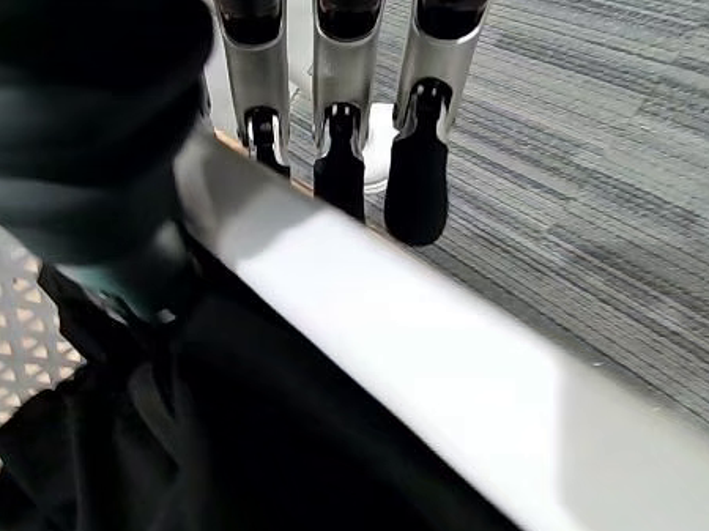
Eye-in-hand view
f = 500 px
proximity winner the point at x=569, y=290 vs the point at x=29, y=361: The point at x=29, y=361
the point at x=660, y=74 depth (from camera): 22.7 in
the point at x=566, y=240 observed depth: 22.7 in
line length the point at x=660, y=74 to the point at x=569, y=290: 10.0 in
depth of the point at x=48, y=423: 8.8 in
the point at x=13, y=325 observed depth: 8.3 in
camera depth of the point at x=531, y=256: 23.1 in
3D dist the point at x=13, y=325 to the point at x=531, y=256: 20.3 in
